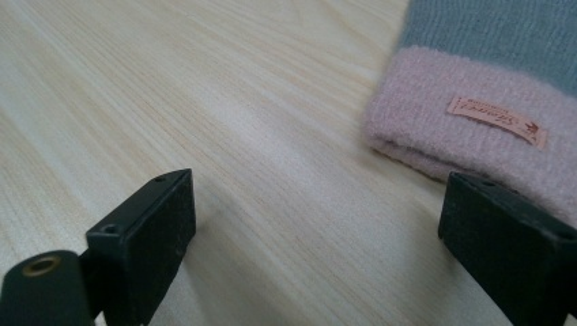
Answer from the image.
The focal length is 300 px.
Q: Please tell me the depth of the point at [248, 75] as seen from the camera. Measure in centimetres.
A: 14
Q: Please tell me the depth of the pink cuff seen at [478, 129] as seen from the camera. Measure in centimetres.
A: 10
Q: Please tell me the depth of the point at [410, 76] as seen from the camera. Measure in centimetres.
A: 11
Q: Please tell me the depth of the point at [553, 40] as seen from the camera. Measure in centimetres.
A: 13
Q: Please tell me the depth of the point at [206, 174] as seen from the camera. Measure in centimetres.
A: 11
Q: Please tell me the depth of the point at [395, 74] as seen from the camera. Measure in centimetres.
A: 12
